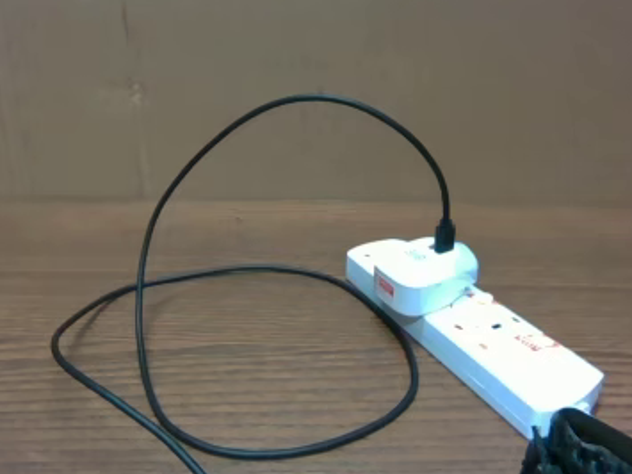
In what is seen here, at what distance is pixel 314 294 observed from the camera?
46.4 centimetres

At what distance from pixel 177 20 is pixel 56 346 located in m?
0.33

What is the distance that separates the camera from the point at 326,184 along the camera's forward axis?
629 millimetres

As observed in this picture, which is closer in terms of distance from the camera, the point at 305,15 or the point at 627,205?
the point at 305,15

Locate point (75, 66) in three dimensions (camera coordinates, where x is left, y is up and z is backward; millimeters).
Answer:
(247, 175, -570)

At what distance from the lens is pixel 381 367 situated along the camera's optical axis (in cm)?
38.8

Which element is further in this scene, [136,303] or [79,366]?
[136,303]

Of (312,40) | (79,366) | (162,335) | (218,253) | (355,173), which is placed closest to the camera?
(79,366)

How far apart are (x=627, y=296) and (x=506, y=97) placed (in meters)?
0.23

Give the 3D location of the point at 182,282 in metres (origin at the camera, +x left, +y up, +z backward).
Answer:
(0.112, -0.038, -0.477)

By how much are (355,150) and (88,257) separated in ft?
0.95

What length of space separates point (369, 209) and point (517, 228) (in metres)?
0.14

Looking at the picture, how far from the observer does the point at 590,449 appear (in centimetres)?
8.7

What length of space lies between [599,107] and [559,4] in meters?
0.11

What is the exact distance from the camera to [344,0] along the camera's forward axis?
0.55 m

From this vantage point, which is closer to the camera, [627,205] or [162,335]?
[162,335]

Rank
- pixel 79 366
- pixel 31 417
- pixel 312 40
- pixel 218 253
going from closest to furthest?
pixel 31 417 → pixel 79 366 → pixel 218 253 → pixel 312 40

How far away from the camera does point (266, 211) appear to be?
60.2 cm

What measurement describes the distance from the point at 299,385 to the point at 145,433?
0.10 meters

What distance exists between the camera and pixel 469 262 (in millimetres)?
403

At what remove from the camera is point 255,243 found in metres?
0.54

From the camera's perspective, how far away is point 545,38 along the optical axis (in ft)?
1.86

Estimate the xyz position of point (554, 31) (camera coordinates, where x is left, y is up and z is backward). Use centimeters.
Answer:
(-22.4, 19.5, -56.2)
